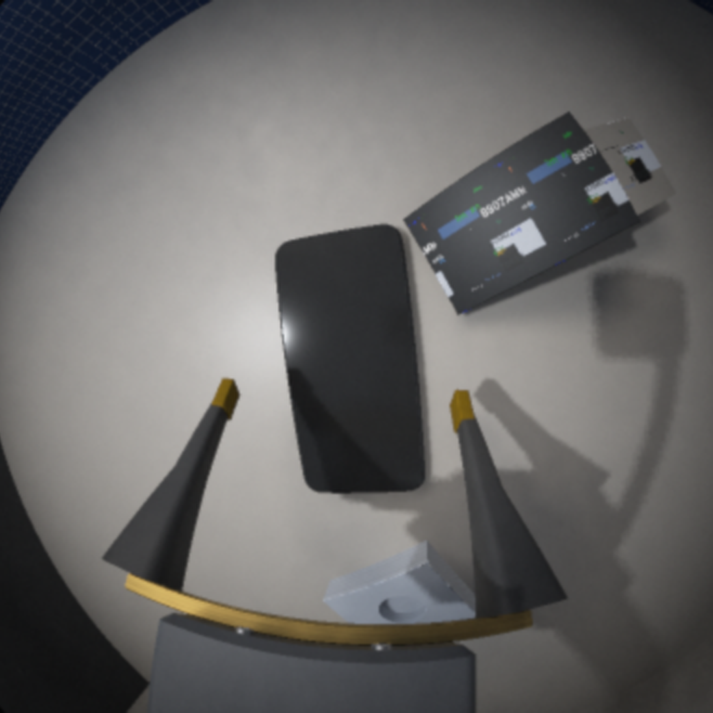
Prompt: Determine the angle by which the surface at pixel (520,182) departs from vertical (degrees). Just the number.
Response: 61

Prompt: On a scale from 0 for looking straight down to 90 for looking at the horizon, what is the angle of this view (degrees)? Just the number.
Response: 11

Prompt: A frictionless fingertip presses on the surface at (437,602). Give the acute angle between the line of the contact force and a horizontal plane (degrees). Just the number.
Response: 89

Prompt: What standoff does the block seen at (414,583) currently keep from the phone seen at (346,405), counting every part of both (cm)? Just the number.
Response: 4.4

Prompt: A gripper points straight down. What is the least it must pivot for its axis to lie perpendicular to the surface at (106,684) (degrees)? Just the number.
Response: 90

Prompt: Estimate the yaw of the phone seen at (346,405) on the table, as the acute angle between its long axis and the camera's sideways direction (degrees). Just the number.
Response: 83

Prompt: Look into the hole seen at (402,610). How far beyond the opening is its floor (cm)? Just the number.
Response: 1.0

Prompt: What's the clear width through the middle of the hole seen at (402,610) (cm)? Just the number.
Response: 3.2

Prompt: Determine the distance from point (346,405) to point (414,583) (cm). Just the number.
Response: 12.1

